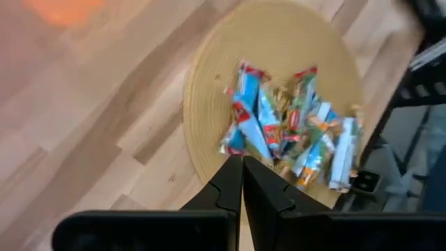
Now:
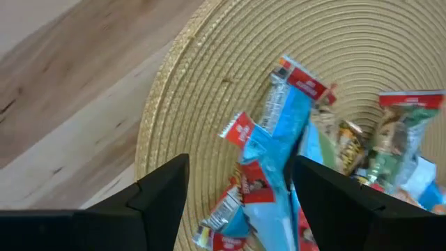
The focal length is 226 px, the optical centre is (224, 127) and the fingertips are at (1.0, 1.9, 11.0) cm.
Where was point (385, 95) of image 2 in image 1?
[296, 72]
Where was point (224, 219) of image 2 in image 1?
[230, 138]
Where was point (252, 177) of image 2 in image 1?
[239, 108]
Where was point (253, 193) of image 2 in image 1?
[241, 117]
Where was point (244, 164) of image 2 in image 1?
[234, 103]
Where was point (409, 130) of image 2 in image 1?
[306, 84]
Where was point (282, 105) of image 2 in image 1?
[245, 82]
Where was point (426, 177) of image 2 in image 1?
[326, 108]
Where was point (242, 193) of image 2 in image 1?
[236, 119]
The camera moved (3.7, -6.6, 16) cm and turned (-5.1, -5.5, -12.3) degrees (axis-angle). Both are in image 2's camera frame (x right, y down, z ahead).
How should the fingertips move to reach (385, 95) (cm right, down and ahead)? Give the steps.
Same point in image 1: (296, 72)
Lens distortion: small
Corrected for the turn = (296, 72) rotated by (5.1, 5.5, 12.3) degrees = (336, 68)
Shift in x = 336 - 385 = -49 px
Pixels from centre = 336 - 224 = 112 px
Depth = (focal length * move right - pixels from centre * move ahead) / shift = (226 * 3.7 - 112 * 16) / (-49) = (836.2 - 1792) / (-49) = -955.8 / (-49) = 19.5 cm
Right of the camera = (x - centre x) * depth / focal length = (385 - 224) * 19.5 / 226 = 13.9 cm
Down from the camera = (y - centre y) * depth / focal length = (95 - 127) * 19.5 / 226 = -2.8 cm
From the fingertips = (right, down, depth) - fingertips = (13.9, -2.8, 19.5) - (1.0, 1.9, 11.0) = (12.9, -4.7, 8.5) cm
Is that point where the fingertips would close? no
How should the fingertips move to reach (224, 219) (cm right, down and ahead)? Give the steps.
Same point in image 1: (230, 138)
Lens distortion: small
Corrected for the turn = (230, 138) rotated by (5.1, 5.5, 12.3) degrees = (251, 121)
Shift in y = 121 - 219 = -98 px
Pixels from centre = 121 - 127 = -6 px
Depth = (focal length * move down - pixels from centre * move ahead) / shift = (226 * (-6.6) - (-6) * 16) / (-98) = (-1491.6 - (-96)) / (-98) = -1395.6 / (-98) = 14.2 cm
Right of the camera = (x - centre x) * depth / focal length = (224 - 224) * 14.2 / 226 = 0.0 cm
Down from the camera = (y - centre y) * depth / focal length = (219 - 127) * 14.2 / 226 = 5.8 cm
From the fingertips = (right, down, depth) - fingertips = (0.0, 5.8, 14.2) - (1.0, 1.9, 11.0) = (-1.0, 3.9, 3.2) cm
Is that point where the fingertips would close? no
